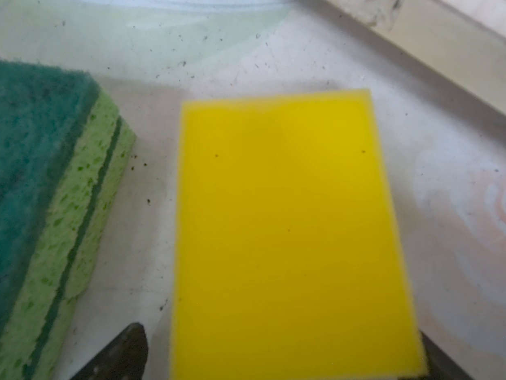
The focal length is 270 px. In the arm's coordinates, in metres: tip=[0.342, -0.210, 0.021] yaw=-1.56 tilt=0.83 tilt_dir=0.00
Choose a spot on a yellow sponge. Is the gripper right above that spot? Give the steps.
Yellow sponge: pixel (292, 239)
Spot straight below the gripper: (269, 342)
Error right in the picture ≈ 0.007 m
Error up in the picture ≈ 0.028 m
Picture right, in the arm's axes = (cos(yaw), sin(yaw)) = (cos(-1.56), sin(-1.56)) = (0.011, -1.000)
Picture up, in the arm's axes = (-sin(yaw), cos(yaw)) = (1.000, 0.011)
Move = error right × picture right + error up × picture up = 0.007 × (0.011, -1.000) + 0.028 × (1.000, 0.011) = (0.028, -0.007) m
Goal = tip + move = (0.342, -0.210) + (0.028, -0.007) = (0.370, -0.217) m
Distance to move = √(0.028² + (-0.007)²) = 0.029 m
Lined up (within 0.02 m)? 0.029 ≥ 0.02, so no
